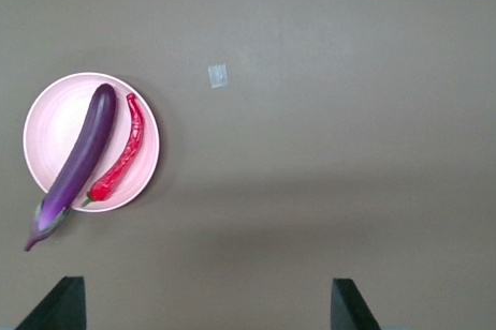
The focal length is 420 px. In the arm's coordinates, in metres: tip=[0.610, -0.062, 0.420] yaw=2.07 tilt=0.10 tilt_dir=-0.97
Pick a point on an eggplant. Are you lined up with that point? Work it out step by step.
Eggplant: at (82, 156)
Spot straight below the gripper: (258, 143)
Gap right in the image ≈ -0.234 m
Gap up in the image ≈ -0.009 m
Image right, in the arm's axes = (cos(yaw), sin(yaw)) = (cos(2.07), sin(2.07)) = (-0.479, 0.878)
Image up, in the arm's axes = (-sin(yaw), cos(yaw)) = (-0.878, -0.479)
Move = gap right × image right + gap up × image up = -0.234 × (-0.479, 0.878) + (-0.009) × (-0.878, -0.479) = (0.120, -0.201) m
Goal = tip + move = (0.610, -0.062) + (0.120, -0.201) = (0.730, -0.263) m
Distance to move = √(0.120² + (-0.201)²) = 0.234 m
Lined up (within 0.02 m)? 0.234 ≥ 0.02, so no
